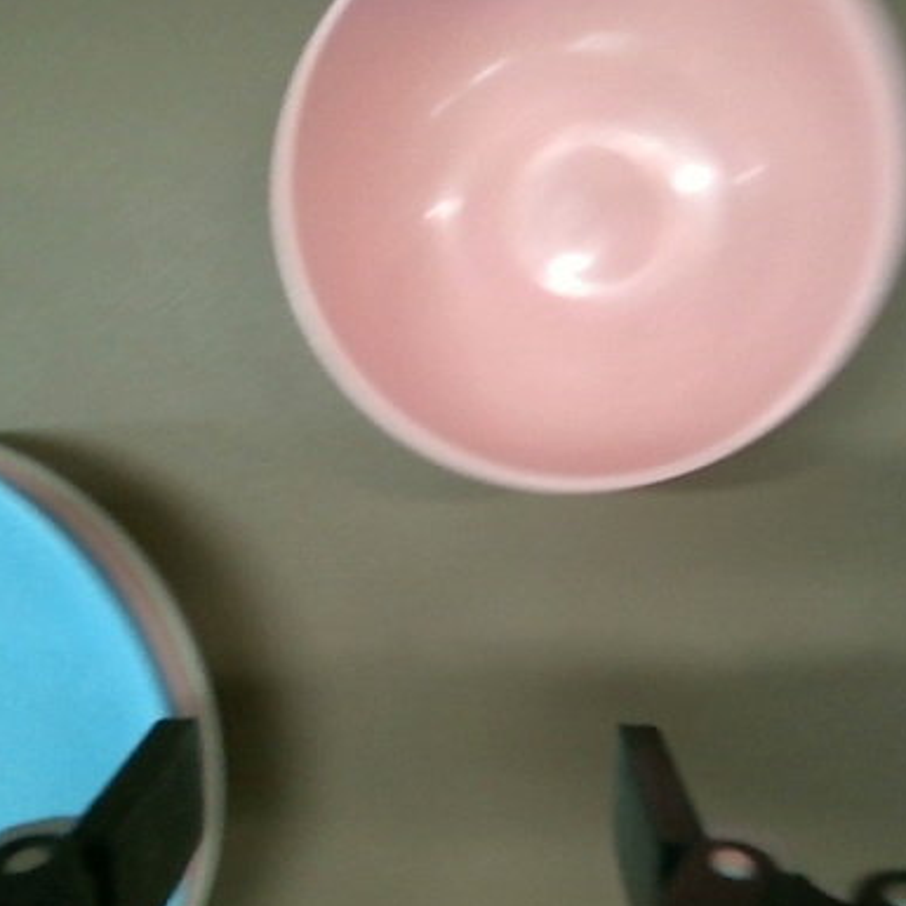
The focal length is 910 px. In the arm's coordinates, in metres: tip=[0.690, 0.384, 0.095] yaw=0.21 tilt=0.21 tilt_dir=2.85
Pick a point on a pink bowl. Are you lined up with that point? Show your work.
Pink bowl: pixel (596, 175)
Going straight down, the gripper lands at: (497, 637)
Offset right in the picture ≈ 0.030 m
Offset up in the picture ≈ 0.127 m
Picture right, in the arm's axes = (cos(yaw), sin(yaw)) = (cos(0.21), sin(0.21)) = (0.978, 0.208)
Picture up, in the arm's axes = (-sin(yaw), cos(yaw)) = (-0.208, 0.978)
Move = offset right × picture right + offset up × picture up = 0.030 × (0.978, 0.208) + 0.127 × (-0.208, 0.978) = (0.003, 0.130) m
Target = tip + move = (0.690, 0.384) + (0.003, 0.130) = (0.693, 0.514) m
Distance to move = √(0.003² + 0.130²) = 0.130 m
Lined up (within 0.02 m)? 0.130 ≥ 0.02, so no
